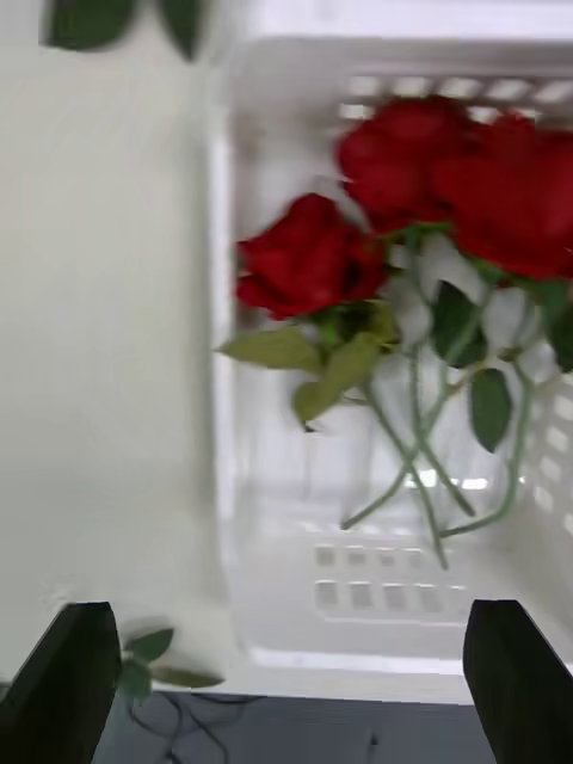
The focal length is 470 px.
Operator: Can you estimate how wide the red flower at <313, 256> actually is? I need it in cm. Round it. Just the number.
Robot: 8
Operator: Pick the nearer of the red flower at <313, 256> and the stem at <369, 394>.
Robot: red flower
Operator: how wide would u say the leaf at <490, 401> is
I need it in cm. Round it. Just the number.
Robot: 3
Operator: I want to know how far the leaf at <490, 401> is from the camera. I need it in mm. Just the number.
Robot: 358
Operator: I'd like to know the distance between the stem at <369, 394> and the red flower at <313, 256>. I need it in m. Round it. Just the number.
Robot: 0.13
